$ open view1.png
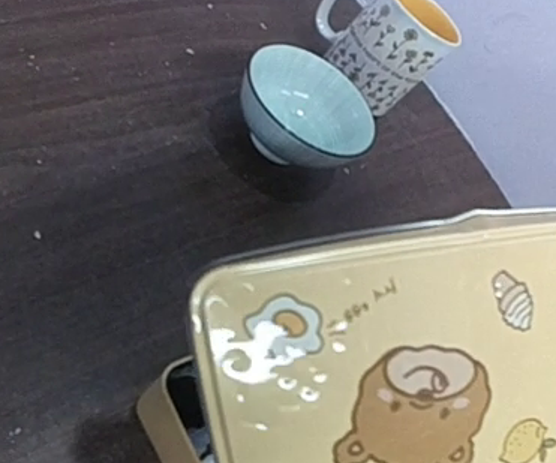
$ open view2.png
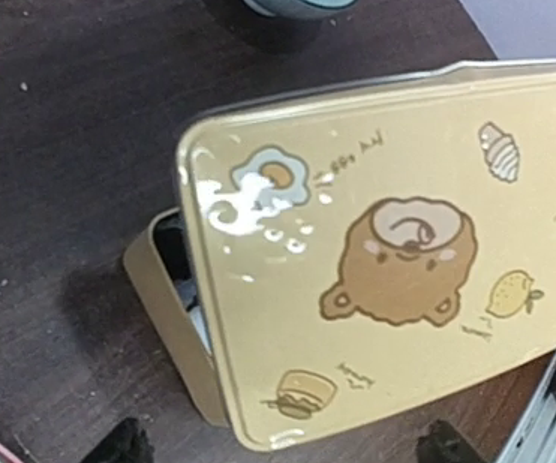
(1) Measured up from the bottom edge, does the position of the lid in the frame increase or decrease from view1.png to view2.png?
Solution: increase
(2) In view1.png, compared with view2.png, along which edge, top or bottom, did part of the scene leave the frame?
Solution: bottom
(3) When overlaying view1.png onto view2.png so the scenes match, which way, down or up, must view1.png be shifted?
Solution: up
